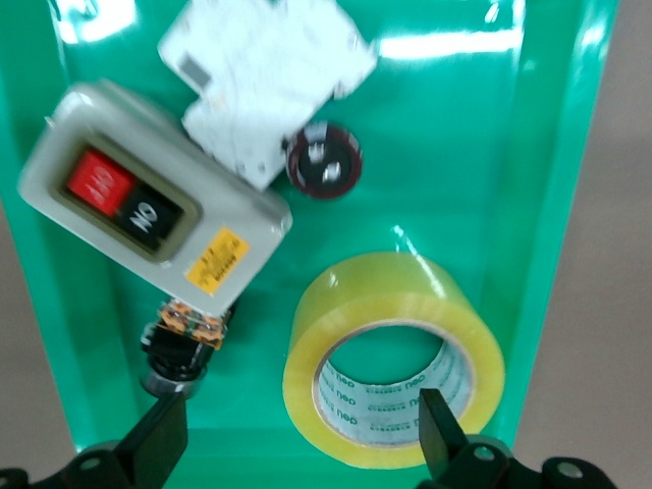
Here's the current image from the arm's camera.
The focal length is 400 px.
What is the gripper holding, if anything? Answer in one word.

Nothing

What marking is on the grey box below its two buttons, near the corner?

an orange-yellow sticker with dark print

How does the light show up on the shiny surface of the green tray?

as bright white glare

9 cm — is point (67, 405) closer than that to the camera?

no

